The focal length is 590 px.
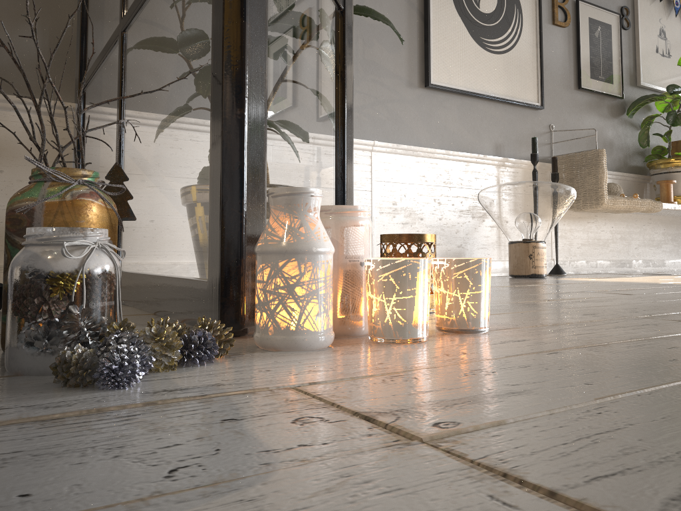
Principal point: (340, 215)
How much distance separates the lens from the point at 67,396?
1.39 ft

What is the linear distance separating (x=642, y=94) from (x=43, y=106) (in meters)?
3.43

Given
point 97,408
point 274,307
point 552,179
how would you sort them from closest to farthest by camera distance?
point 97,408
point 274,307
point 552,179

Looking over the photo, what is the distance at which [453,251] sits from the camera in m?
2.79

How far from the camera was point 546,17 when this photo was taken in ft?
10.7

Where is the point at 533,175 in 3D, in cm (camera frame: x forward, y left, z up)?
(294, -96, 20)

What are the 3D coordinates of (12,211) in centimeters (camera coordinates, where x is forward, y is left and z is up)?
(62, 34, 0)

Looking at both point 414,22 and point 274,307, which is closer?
point 274,307

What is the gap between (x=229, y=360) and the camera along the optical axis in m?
0.57

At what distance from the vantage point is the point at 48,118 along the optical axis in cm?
189

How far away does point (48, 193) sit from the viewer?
2.02 ft

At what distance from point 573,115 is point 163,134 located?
2848mm

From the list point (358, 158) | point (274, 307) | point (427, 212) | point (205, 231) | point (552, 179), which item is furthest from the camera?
point (552, 179)

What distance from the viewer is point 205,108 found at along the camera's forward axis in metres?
0.86

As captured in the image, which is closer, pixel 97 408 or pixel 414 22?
pixel 97 408

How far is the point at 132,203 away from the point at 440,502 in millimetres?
1113

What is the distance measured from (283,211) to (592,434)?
396 mm

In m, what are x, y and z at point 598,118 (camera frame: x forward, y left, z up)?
(3.46, -1.52, 0.57)

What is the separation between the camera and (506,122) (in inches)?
120

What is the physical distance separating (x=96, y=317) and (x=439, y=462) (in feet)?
1.15

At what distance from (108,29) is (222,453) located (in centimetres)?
147

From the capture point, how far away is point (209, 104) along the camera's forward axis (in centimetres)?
85
